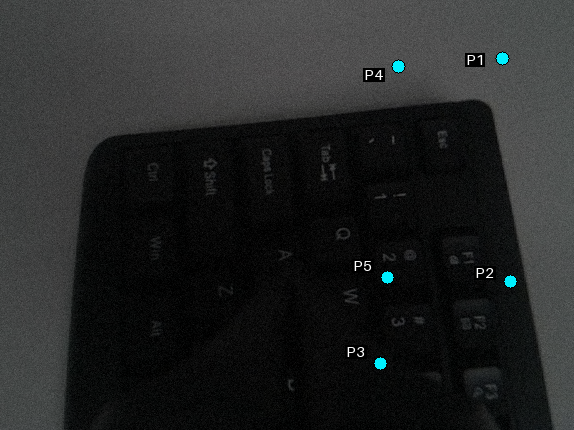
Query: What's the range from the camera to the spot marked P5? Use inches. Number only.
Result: 5.4
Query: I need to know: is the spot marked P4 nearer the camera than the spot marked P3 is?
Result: nope
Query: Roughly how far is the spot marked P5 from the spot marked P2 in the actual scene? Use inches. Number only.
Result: 1.5
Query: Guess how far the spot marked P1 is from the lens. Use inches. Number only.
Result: 6.8
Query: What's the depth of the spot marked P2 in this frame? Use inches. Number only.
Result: 5.4
